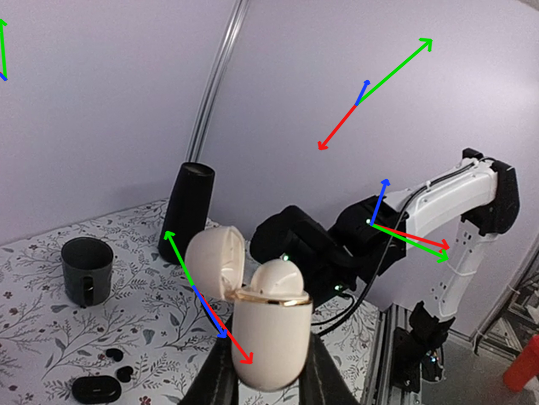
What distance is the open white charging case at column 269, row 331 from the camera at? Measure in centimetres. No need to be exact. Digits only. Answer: 7
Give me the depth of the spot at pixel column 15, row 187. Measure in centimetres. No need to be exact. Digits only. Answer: 41
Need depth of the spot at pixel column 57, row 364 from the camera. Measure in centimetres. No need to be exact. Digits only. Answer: 28
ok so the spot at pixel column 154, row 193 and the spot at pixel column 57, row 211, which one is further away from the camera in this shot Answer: spot at pixel column 154, row 193
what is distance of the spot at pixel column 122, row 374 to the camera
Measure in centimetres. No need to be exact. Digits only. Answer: 32
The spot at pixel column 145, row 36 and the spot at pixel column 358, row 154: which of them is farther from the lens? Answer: spot at pixel column 358, row 154
